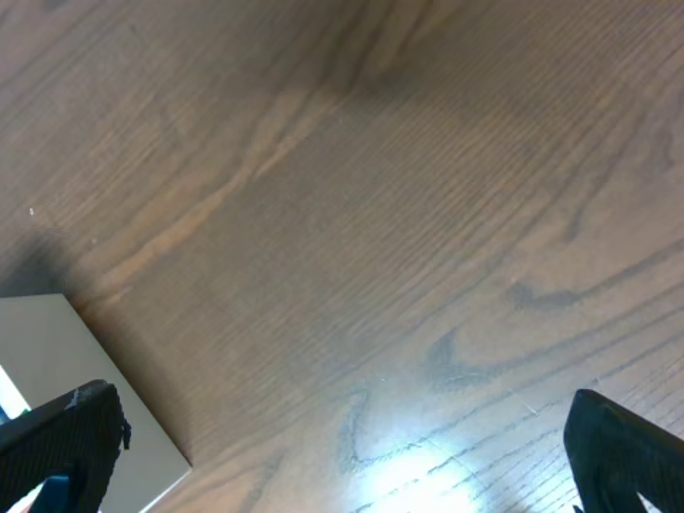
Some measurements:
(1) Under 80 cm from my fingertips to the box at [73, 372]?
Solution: yep
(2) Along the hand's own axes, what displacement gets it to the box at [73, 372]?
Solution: left by 20.1 cm, down by 15.4 cm, forward by 20.5 cm
